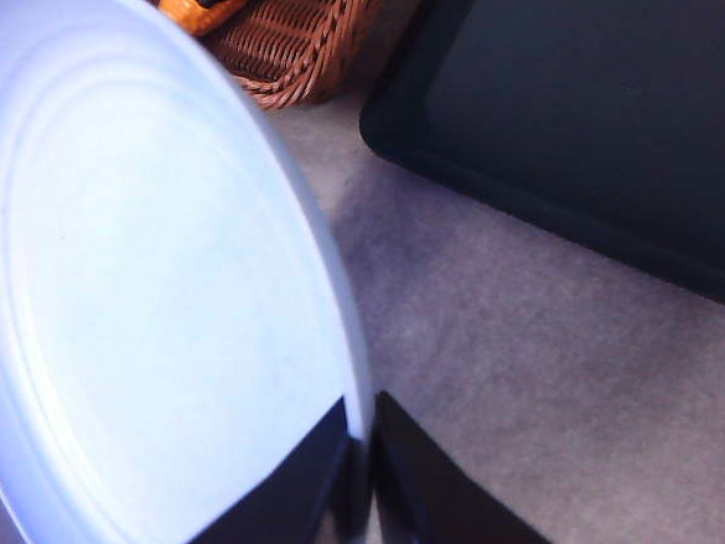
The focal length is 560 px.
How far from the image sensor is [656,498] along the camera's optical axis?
23.9cm

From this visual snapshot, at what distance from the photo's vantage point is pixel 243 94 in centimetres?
10.1

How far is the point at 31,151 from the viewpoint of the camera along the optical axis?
17.7cm

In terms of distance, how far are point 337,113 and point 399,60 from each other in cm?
4.9

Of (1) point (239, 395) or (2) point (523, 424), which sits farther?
(2) point (523, 424)

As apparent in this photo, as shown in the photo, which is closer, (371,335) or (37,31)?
(37,31)

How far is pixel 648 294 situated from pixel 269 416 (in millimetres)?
194

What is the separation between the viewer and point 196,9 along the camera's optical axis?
1.209 feet

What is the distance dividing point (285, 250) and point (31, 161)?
0.104 meters

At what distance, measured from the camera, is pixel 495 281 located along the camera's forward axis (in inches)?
11.33

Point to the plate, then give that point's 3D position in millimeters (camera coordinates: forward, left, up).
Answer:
[144, 290], at (171, 67, -6)

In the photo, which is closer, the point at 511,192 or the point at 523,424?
the point at 523,424

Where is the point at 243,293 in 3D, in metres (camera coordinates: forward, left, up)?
(0.144, 0.031, -0.005)

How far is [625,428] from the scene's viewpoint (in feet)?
0.819

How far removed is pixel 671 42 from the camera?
0.275 meters

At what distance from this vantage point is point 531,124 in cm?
29.6

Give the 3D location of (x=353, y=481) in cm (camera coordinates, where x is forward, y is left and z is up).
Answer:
(9.9, 0.2, -3.7)

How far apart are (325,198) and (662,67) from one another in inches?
7.50
